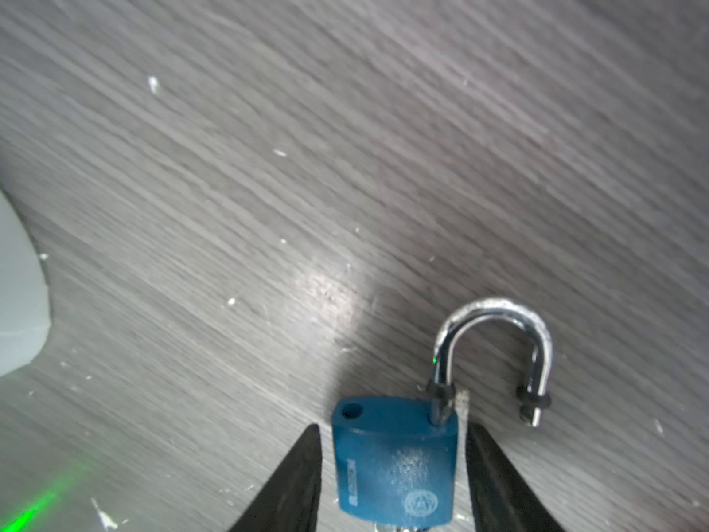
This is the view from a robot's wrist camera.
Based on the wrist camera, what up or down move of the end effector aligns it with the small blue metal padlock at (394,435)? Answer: up: 1.0 centimetres
